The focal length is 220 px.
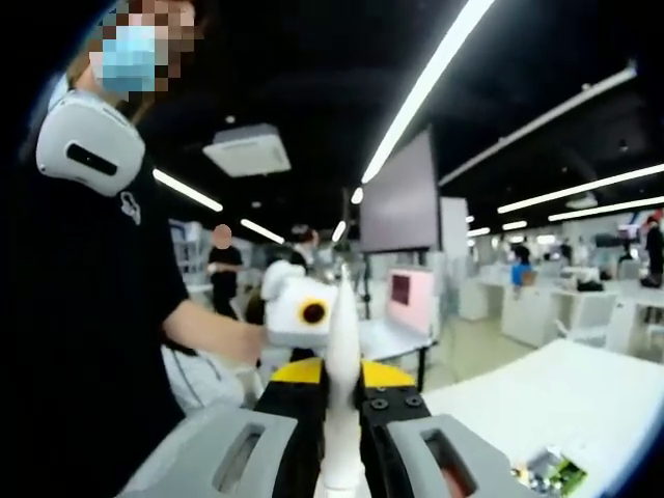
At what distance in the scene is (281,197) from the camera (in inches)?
185.78

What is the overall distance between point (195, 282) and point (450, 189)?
6776 millimetres

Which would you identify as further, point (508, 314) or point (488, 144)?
point (488, 144)

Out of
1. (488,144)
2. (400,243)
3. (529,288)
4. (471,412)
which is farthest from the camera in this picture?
(488,144)

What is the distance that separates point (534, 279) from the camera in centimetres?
210.8

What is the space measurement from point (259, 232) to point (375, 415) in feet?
19.234

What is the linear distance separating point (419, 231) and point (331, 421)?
574mm

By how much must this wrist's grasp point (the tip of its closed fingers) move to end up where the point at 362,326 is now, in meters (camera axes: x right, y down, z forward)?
(0.060, 0.225, 0.769)

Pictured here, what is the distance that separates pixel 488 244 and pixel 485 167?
2.006m

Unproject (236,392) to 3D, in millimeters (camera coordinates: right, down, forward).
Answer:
(-431, 523, 672)

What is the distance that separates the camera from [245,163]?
2566mm

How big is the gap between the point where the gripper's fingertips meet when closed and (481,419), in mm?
532

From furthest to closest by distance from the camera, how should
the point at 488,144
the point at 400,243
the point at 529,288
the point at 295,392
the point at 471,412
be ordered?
the point at 488,144 → the point at 529,288 → the point at 400,243 → the point at 471,412 → the point at 295,392

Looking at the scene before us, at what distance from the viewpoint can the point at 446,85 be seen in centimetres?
160.2

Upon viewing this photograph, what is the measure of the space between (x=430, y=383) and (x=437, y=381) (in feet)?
0.259

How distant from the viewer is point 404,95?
186.3cm

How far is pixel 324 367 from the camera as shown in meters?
0.099

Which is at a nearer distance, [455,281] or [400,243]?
[400,243]

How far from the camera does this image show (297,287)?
198 mm

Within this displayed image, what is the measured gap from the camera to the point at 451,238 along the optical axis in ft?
14.178

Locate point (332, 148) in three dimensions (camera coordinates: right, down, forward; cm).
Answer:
(-19.8, -165.9, 300.1)

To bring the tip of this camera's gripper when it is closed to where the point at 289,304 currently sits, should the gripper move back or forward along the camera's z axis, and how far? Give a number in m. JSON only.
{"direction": "forward", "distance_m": 0.064}

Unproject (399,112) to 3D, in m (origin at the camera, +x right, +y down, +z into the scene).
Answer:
(0.530, -1.443, 1.765)

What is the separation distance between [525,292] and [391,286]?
2.239 m

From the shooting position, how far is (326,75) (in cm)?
157.7

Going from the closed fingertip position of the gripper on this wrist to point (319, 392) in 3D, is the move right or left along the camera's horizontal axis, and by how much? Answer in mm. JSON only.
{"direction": "left", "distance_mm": 22}

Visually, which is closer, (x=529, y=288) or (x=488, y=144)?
(x=529, y=288)
